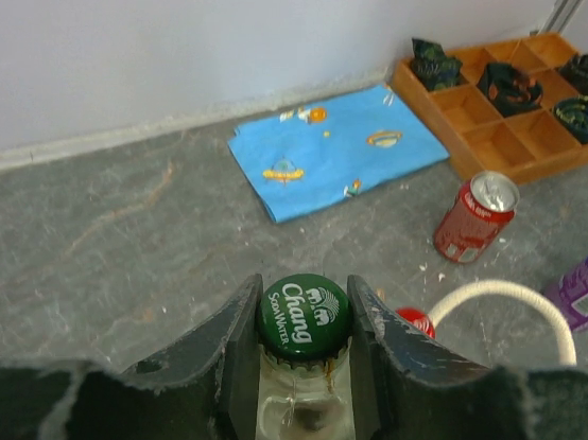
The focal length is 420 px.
Quick one: point [437, 175] nearer the lens than point [237, 366]? Answer yes or no. -> no
Which is at less depth: point [297, 236] or point [61, 323]? -> point [61, 323]
Point [93, 218] is it farther from camera than point [548, 29]? Answer yes or no. -> no
Tell me the distance from the viewpoint to point [184, 15]. (in centimetres) -> 50.5 cm
Taking depth into account, what's the distance between point [437, 175] and point [548, 29], in centimetres? -> 48.6 cm
What is the distance between point [297, 236] and point [93, 218], measured point to point, in centimetres? -> 25.5 cm
